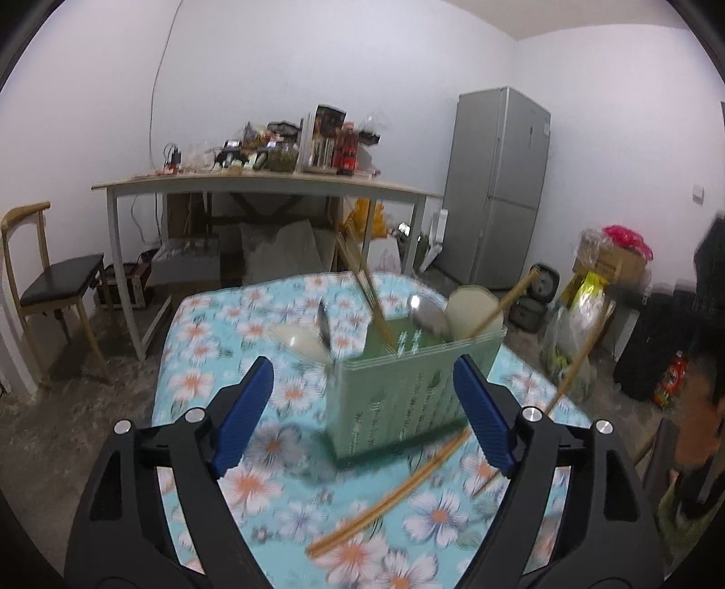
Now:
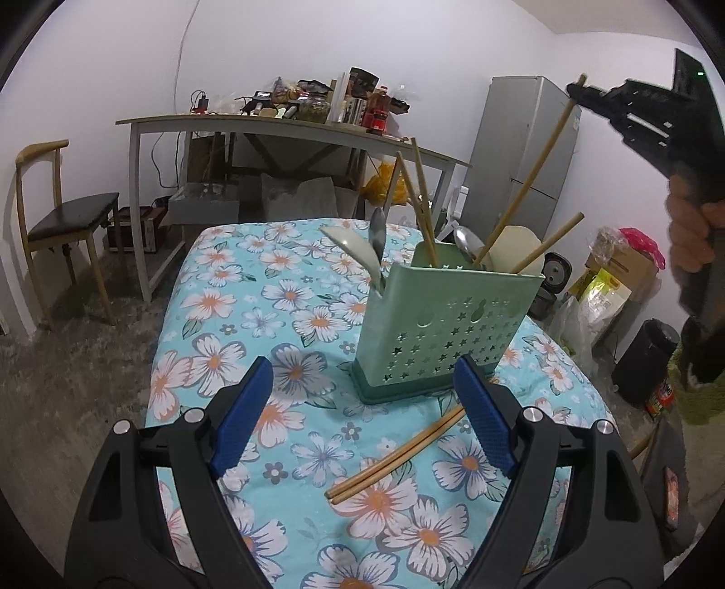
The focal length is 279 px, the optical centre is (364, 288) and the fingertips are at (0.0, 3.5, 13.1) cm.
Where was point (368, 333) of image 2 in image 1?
[331, 410]
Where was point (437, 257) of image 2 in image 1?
[391, 331]
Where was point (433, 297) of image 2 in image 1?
[383, 380]
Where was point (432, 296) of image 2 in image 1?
[381, 380]
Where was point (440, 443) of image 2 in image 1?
[410, 500]
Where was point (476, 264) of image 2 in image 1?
[433, 331]
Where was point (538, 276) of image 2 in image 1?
[497, 334]
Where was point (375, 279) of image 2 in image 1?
[328, 365]
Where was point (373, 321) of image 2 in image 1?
[332, 400]
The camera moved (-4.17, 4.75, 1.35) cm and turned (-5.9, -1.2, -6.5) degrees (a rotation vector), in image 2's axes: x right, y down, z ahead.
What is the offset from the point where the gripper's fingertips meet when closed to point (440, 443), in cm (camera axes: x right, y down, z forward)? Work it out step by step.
Same point in image 1: (410, 500)
Lens distortion: too large to triangulate
Depth ≈ 21.8 cm
Right of the camera ≈ 6.9 cm
Down from the camera ≈ 14.1 cm
From the fingertips = (right, down, depth) - fingertips = (6.9, 14.1, 21.8) - (0.0, 3.5, 13.1) = (6.9, 10.6, 8.7) cm
Between the fingers? no
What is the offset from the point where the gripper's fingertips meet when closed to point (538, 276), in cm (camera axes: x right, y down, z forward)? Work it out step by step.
Same point in image 1: (497, 334)
Lens distortion: too large to triangulate
Depth ≈ 24.6 cm
Right of the camera ≈ 17.9 cm
Down from the camera ≈ -1.2 cm
From the fingertips = (right, down, depth) - fingertips = (17.9, -1.2, 24.6) - (0.0, 3.5, 13.1) = (17.9, -4.7, 11.5) cm
Between the fingers? no
